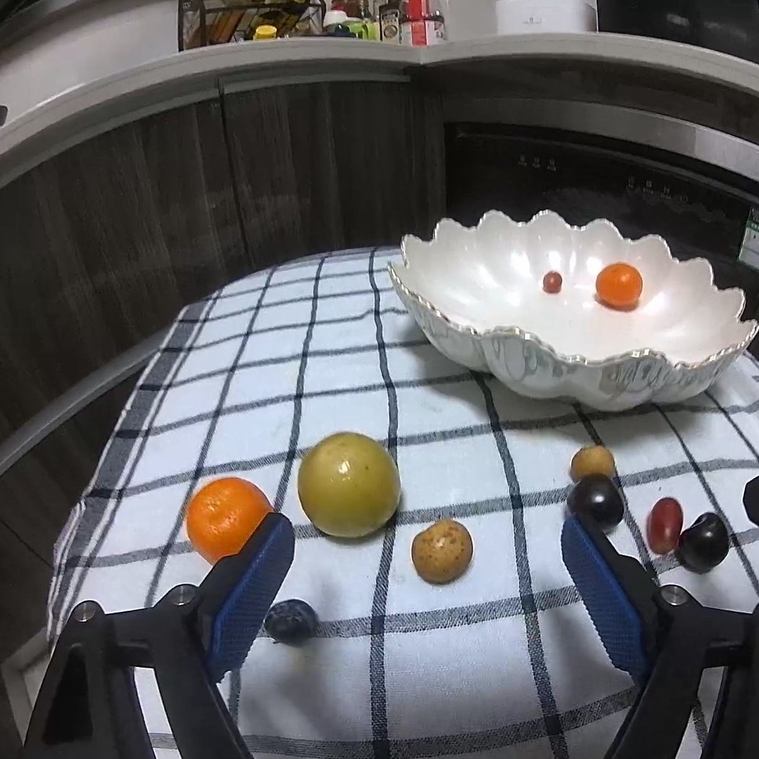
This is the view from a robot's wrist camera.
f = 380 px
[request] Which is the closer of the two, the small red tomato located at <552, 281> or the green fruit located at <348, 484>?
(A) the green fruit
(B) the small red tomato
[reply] (A) the green fruit
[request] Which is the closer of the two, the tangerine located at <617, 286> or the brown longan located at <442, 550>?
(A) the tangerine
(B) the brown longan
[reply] (B) the brown longan
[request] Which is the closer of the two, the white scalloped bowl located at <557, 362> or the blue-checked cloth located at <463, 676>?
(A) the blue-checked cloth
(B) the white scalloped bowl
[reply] (A) the blue-checked cloth
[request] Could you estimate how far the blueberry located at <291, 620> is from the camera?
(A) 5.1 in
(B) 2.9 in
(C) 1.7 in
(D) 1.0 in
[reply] (A) 5.1 in
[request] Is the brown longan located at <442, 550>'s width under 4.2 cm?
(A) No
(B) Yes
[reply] (B) Yes
